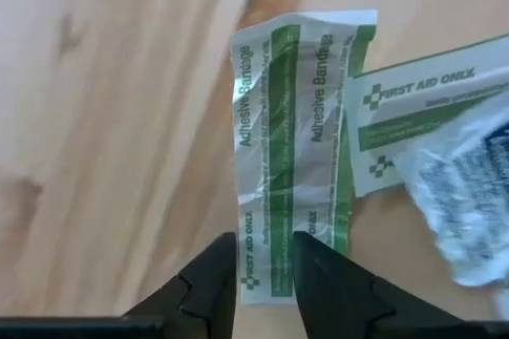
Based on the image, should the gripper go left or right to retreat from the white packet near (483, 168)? Left
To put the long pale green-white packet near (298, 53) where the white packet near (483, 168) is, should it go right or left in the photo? Right
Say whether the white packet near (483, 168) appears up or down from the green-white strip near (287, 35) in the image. Down
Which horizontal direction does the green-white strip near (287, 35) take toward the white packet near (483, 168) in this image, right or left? Right
